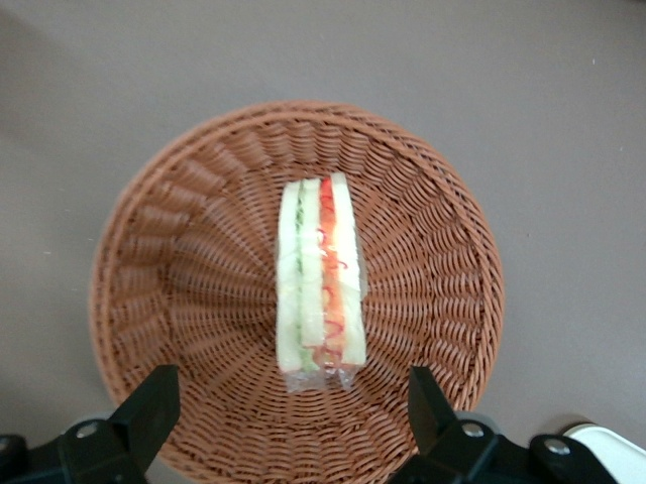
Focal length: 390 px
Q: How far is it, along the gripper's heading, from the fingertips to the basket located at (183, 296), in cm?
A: 15.0 centimeters
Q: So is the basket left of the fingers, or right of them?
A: left
